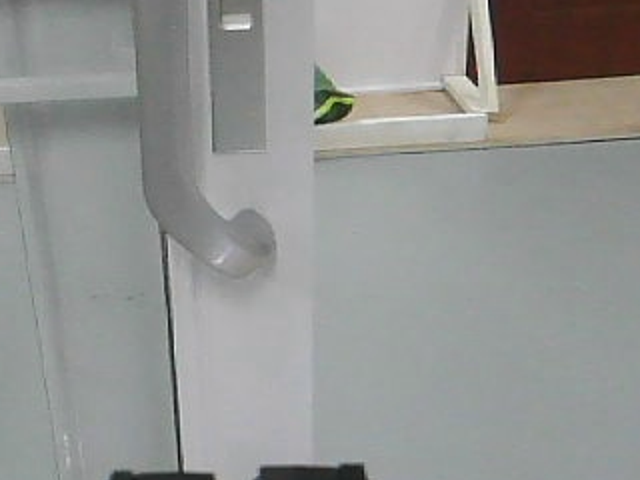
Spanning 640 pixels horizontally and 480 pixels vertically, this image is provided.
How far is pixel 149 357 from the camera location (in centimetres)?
56.7

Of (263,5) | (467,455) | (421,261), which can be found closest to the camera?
(263,5)

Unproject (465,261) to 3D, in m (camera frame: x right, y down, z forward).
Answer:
(0.319, 0.049, 2.215)

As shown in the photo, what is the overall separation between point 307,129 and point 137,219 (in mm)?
101

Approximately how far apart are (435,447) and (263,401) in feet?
3.501

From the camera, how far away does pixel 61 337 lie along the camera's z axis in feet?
1.847

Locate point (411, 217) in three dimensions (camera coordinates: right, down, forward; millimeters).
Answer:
(223, -54, 2463)

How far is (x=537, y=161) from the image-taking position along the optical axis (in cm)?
283.5

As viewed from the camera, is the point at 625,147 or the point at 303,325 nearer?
the point at 303,325

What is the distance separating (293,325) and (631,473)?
1.128 m

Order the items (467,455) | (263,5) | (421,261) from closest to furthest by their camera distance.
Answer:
(263,5)
(467,455)
(421,261)

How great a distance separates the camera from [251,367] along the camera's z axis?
56.1cm

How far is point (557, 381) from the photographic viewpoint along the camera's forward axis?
5.783ft

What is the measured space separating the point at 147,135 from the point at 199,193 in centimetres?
4.2

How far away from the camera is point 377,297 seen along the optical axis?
2.053m

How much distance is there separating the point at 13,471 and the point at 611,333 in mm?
1517

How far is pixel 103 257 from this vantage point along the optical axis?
0.535 meters

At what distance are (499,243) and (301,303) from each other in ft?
5.939

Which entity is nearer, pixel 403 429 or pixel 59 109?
pixel 59 109

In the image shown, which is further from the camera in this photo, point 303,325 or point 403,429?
point 403,429

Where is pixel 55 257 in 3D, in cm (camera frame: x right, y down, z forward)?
(-14.7, 1.0, 53.6)

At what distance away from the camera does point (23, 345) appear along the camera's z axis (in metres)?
0.583

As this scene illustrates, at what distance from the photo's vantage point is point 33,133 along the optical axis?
1.633ft
